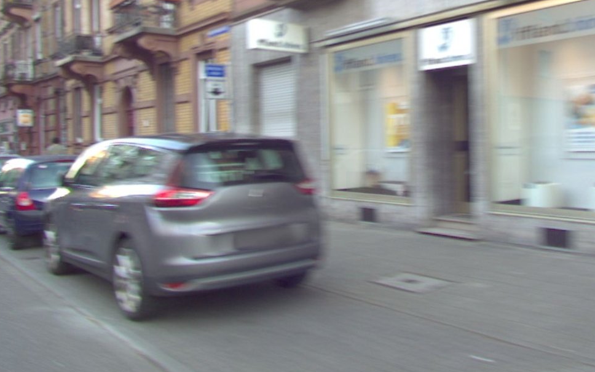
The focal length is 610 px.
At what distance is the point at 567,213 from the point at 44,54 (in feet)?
88.2

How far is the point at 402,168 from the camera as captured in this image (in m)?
10.4

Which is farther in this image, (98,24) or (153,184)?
(98,24)

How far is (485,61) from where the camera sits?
7.86 m

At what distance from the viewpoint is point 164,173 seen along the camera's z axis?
5354 mm

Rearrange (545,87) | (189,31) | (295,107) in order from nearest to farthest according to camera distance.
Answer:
(545,87)
(295,107)
(189,31)

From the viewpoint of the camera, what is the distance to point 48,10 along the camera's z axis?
28.4m

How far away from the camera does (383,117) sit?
10738mm

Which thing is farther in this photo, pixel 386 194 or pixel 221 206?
pixel 386 194

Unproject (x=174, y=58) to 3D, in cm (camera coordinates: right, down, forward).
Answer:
(-314, -324, 1642)

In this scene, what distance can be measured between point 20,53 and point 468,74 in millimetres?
29957

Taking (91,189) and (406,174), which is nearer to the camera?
(91,189)

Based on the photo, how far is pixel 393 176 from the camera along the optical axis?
1065 centimetres

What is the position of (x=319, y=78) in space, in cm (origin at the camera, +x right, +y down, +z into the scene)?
(41, -190, 1109)

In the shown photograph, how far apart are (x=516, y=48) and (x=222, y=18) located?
25.8 ft

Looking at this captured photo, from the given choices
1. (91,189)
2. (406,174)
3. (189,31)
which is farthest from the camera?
(189,31)

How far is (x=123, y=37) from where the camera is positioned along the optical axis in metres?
16.8

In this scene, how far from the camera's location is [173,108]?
17429 millimetres

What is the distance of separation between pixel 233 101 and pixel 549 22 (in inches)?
308

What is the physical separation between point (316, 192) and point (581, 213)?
3.20 metres

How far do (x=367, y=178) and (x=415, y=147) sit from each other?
1.00 meters

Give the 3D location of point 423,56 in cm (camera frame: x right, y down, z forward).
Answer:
(185, -184, 876)

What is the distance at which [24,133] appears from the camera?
3233cm
